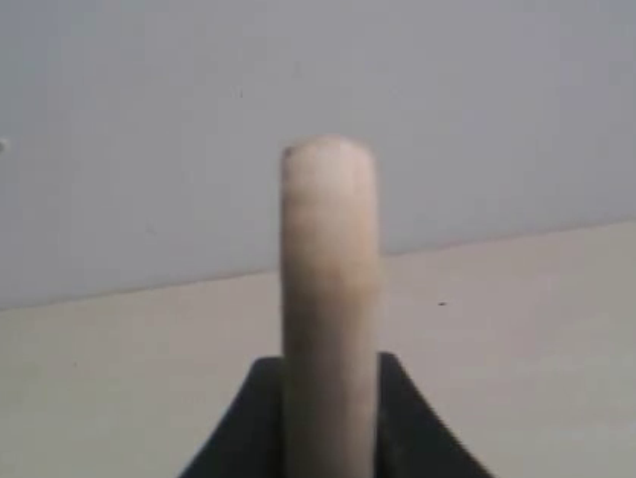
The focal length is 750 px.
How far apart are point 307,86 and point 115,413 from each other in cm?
21.2

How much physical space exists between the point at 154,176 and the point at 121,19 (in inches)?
3.99

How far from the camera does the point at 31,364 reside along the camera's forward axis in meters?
0.477

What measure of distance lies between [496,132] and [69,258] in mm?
300

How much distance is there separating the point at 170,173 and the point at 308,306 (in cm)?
41.1

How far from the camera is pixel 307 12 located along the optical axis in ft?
1.360

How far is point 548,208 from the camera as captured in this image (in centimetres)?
46.1

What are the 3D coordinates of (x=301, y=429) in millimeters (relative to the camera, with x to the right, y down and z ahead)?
(-2, 22, 87)

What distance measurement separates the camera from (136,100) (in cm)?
45.6

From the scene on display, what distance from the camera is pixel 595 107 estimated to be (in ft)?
1.392

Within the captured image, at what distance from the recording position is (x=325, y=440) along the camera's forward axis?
8.6 cm

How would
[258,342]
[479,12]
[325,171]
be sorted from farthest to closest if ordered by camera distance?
1. [258,342]
2. [479,12]
3. [325,171]

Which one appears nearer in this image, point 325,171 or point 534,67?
point 325,171

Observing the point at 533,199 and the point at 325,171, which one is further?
the point at 533,199

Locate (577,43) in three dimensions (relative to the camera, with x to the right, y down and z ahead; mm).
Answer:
(141, -106, 406)

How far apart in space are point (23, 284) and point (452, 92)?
1.083 ft

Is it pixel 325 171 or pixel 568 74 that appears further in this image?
pixel 568 74

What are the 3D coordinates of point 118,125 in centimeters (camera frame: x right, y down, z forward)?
(-12.5, -7.1, 46.6)

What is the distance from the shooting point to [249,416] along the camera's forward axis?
9.8 cm

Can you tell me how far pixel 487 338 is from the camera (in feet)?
1.294

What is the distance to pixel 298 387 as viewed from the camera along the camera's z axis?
8.6 cm

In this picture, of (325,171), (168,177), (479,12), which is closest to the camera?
(325,171)

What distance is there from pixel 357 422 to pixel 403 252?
1.326 feet
